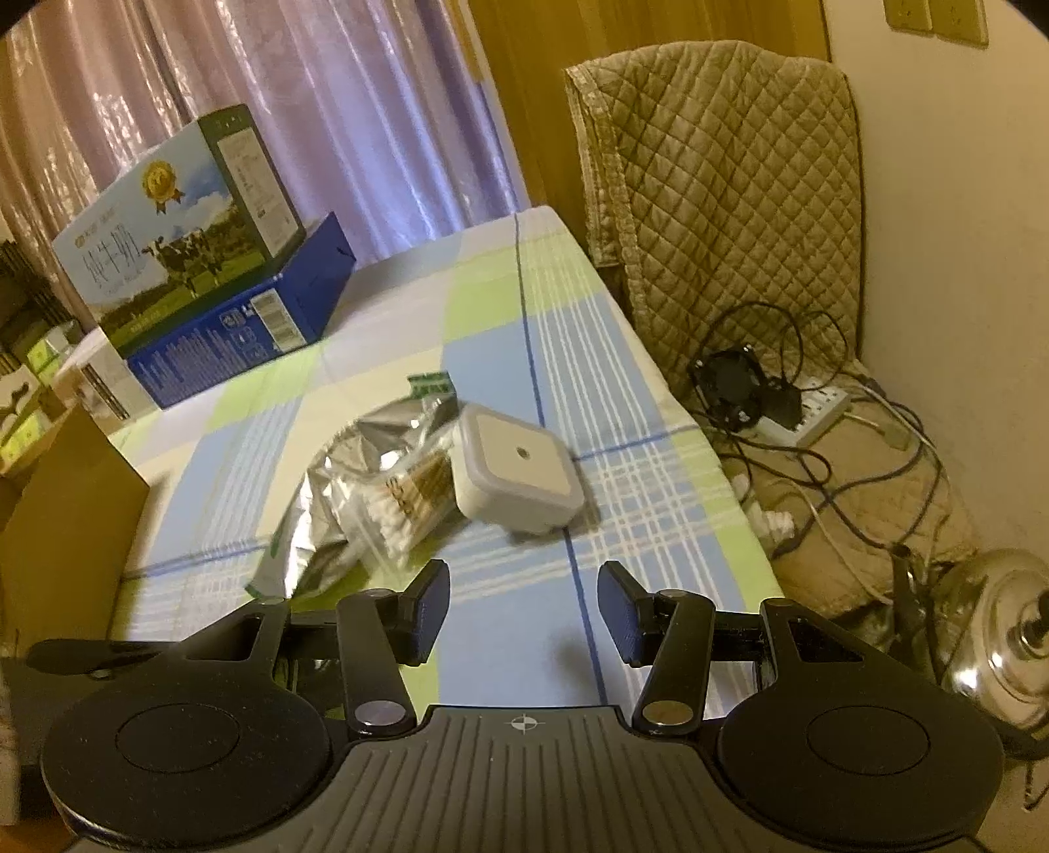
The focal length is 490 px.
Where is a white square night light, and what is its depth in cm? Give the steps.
Pixel: (518, 479)
Edge pixels: (449, 455), (584, 496)
Size in pixels = √((584 − 449)² + (496 − 455)²) = 141 px
Actual size ≈ 7.3 cm
Depth = focal length × actual size ÷ size in pixels = 490 × 7.3 ÷ 141 = 25.4 cm
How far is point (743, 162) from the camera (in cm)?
51.9
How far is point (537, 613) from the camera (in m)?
0.23
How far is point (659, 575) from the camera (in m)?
0.23
